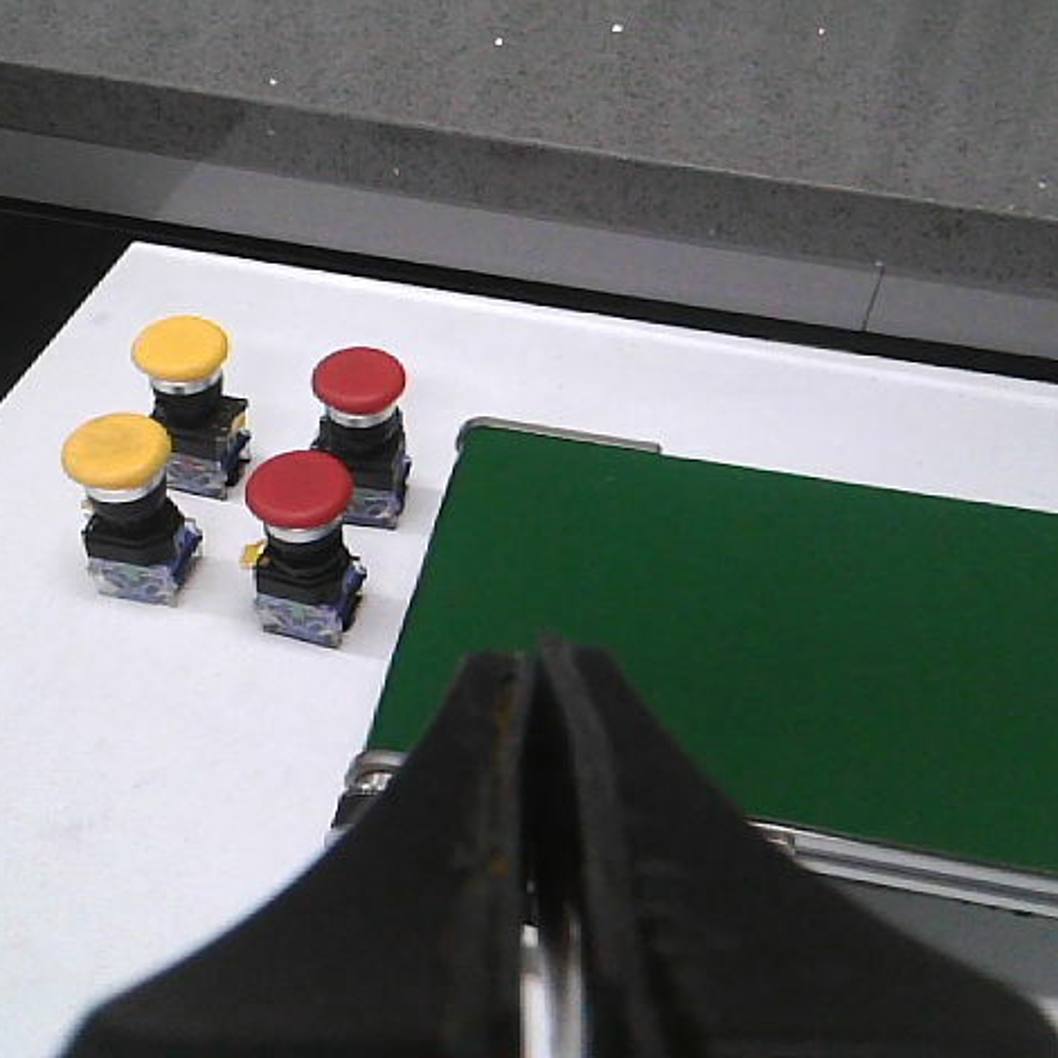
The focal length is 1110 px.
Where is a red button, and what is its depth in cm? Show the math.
Pixel: (359, 381)
Opposite edges: (314, 380), (404, 380)
Apparent span = 404 − 314 = 90 px
Real span ≈ 3.6 cm
Distance = focal length × real span / apparent span = 1110 × 3.6 / 90 = 44.4 cm
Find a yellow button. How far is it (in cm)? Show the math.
Pixel: (118, 451)
Opposite edges: (64, 451), (169, 451)
Apparent span = 169 − 64 = 105 px
Real span ≈ 3.7 cm
Distance = focal length × real span / apparent span = 1110 × 3.7 / 105 = 39.1 cm
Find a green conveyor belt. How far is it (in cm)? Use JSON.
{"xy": [969, 680], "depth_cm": 36.4}
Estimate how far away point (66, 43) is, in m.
0.596
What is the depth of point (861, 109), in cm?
60.3
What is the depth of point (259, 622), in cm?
44.8
